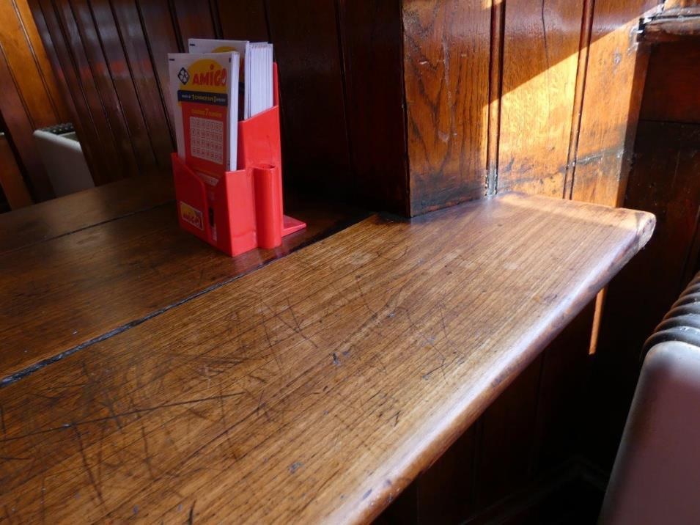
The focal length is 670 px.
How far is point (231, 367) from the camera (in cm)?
50.0
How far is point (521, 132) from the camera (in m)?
0.717
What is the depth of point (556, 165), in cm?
76.5
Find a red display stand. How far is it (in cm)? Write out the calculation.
Pixel: (240, 192)
Edges: (215, 246), (276, 66)
Size in the image = √((276 - 215)² + (246 - 66)²) = 190 px
Physical size ≈ 18.5 cm
Depth = focal length × physical size / size in the image = 670 × 18.5 / 190 = 65.2 cm
